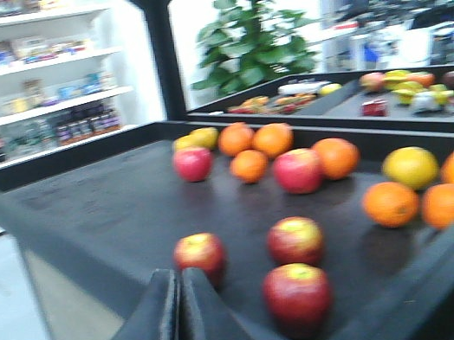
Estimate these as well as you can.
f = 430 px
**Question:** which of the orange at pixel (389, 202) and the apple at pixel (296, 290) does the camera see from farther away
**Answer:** the orange

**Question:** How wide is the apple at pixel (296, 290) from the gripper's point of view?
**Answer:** 0.072 m

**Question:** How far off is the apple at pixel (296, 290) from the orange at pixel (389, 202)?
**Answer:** 0.302 m

